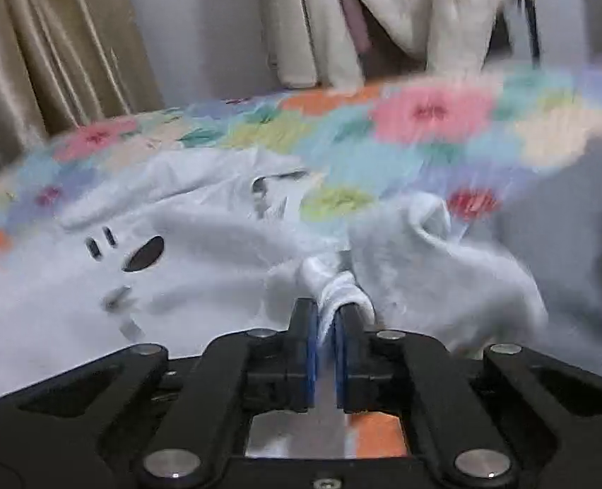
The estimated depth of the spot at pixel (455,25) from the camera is 75.6 cm.
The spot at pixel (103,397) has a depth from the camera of 7.4 cm.
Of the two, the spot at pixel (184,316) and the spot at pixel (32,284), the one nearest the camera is the spot at pixel (184,316).
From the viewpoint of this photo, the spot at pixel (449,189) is 43.0 cm away.
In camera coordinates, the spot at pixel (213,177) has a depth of 53.7 cm.
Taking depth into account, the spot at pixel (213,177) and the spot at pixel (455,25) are 48.3 cm apart.
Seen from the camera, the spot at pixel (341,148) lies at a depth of 54.6 cm.
